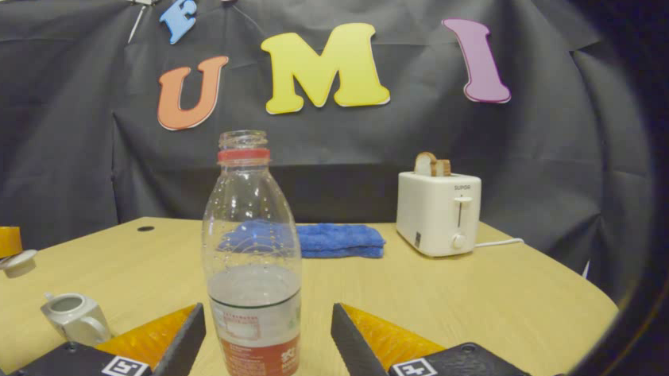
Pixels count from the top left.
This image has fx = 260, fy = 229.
Find the distance between the bottle seen at (254, 278) and the worktop seen at (477, 302). In cm, please. Round it. Just the number.
32
What's the camera depth reading for the worktop seen at (477, 302) (cm)? Round it. Just the number.
29
Taking 24 cm as the threshold, is the bottle seen at (254, 278) beyond it from the camera? (Y/N)
N
Depth-wise, the point at (138, 250) or the point at (289, 69): which comes first?
point at (138, 250)
Can you tell how far the point at (319, 142) is from the camera (cm)? Round it. Just the number.
72
Let me know how far beyond the point at (417, 190) the point at (328, 89) sits along the viewing direction. In cm, please. Round it. Just the number.
19
